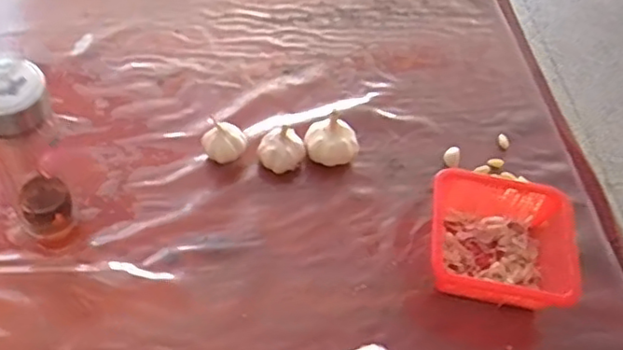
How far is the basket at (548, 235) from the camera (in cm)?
66.0
